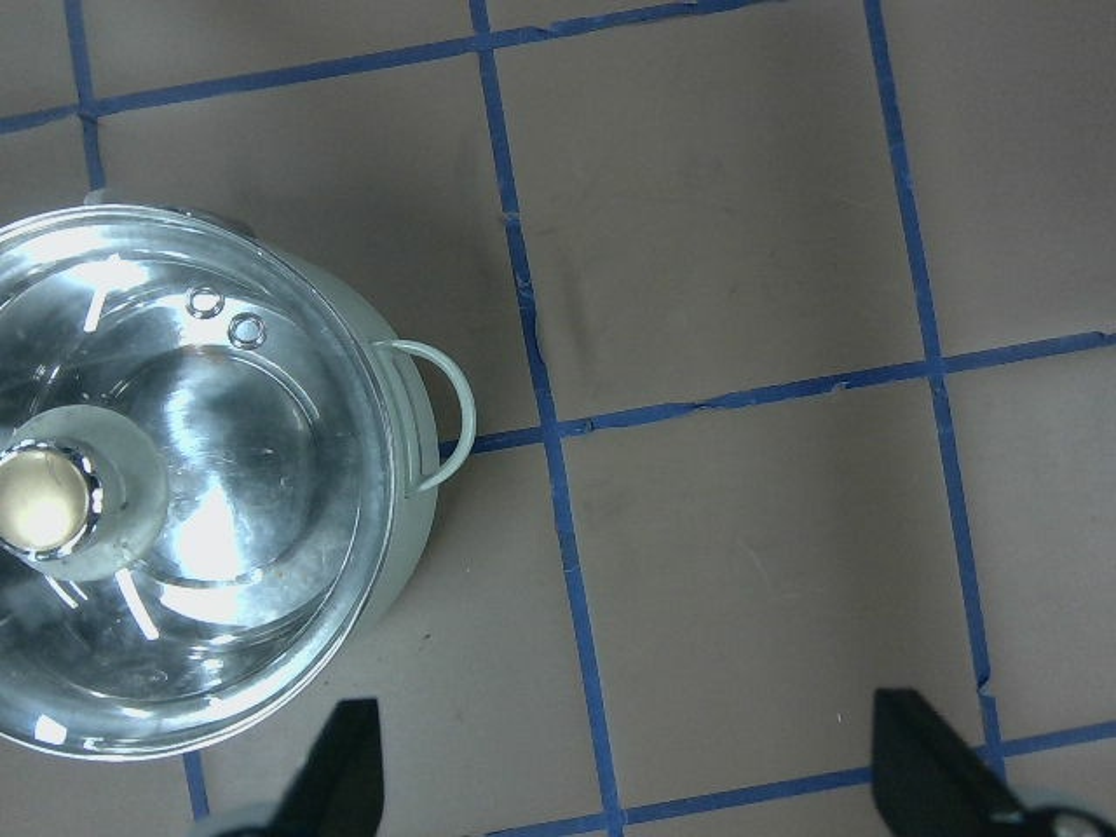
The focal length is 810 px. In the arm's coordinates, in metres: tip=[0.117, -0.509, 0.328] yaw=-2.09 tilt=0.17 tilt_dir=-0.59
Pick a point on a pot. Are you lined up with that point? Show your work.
Pot: at (222, 471)
Spot straight below the gripper: (579, 545)
Gap right in the picture ≈ -0.188 m
Gap up in the picture ≈ 0.049 m
Picture right, in the arm's axes = (cos(yaw), sin(yaw)) = (cos(-2.09), sin(-2.09)) = (-0.496, -0.868)
Picture up, in the arm's axes = (-sin(yaw), cos(yaw)) = (0.868, -0.496)
Move = gap right · picture right + gap up · picture up = -0.188 · (-0.496, -0.868) + 0.049 · (0.868, -0.496) = (0.136, 0.139) m
Goal = tip + move = (0.117, -0.509) + (0.136, 0.139) = (0.253, -0.370) m
Length of the move = √(0.136² + 0.139²) = 0.194 m
Lined up (within 0.02 m)? 0.194 ≥ 0.02, so no
